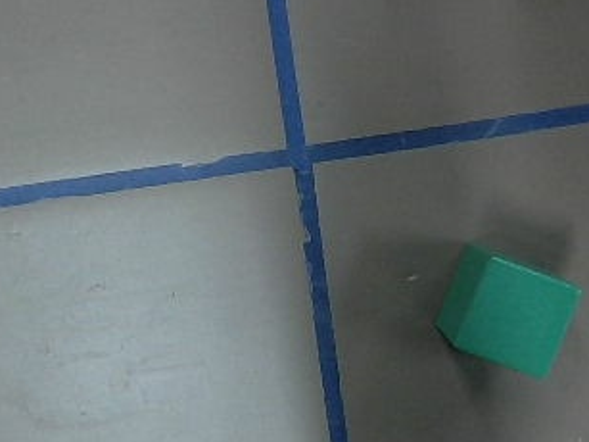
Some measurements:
What distance is the green cube from the camera at, in centimeters? Just the number. 44.3
How far do you reckon pixel (540, 50) is from pixel (212, 162), in centimeters? Just the number. 18.0
From the camera, how far is pixel (146, 310), in centimeters? Just the number. 48.7
